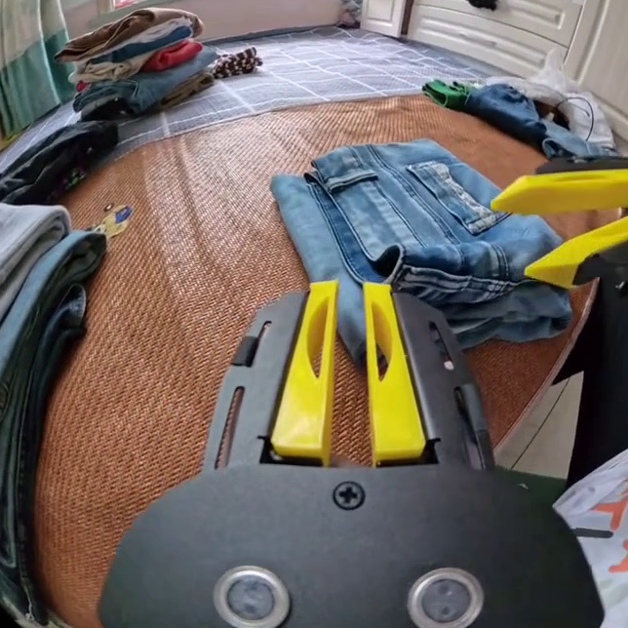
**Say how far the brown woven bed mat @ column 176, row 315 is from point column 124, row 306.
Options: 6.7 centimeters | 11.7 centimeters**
6.7 centimeters

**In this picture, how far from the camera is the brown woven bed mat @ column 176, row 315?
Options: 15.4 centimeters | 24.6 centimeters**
24.6 centimeters

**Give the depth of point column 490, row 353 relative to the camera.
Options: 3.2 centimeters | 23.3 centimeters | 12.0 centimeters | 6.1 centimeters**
23.3 centimeters

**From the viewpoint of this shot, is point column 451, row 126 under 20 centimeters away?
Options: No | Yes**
No

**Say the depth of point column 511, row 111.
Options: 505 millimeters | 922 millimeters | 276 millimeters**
505 millimeters

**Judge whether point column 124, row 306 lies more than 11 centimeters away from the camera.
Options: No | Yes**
Yes

